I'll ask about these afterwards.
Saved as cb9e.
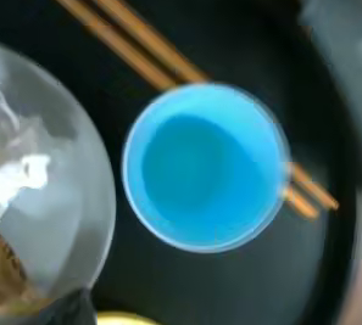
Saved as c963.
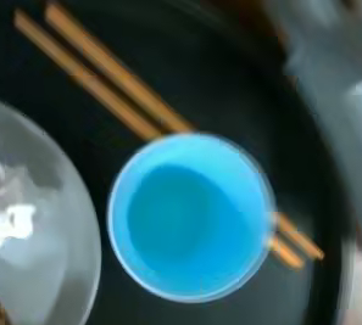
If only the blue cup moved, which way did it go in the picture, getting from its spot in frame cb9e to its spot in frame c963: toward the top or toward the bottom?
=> toward the bottom
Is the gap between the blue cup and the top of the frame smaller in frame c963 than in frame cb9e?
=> no
